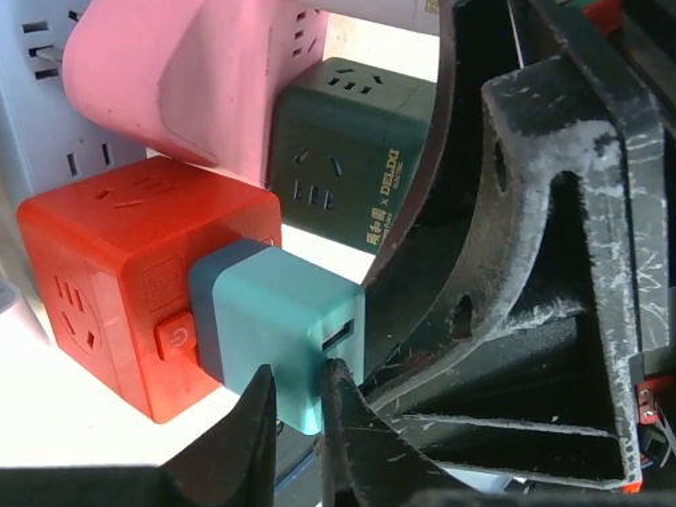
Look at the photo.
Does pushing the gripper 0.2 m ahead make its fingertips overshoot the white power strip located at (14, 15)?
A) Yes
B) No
A) Yes
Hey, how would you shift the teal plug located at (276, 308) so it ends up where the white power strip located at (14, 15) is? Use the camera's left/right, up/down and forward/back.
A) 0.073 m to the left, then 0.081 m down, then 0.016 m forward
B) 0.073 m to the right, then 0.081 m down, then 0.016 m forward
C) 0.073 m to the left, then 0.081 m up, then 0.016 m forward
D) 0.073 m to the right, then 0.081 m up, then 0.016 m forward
C) 0.073 m to the left, then 0.081 m up, then 0.016 m forward
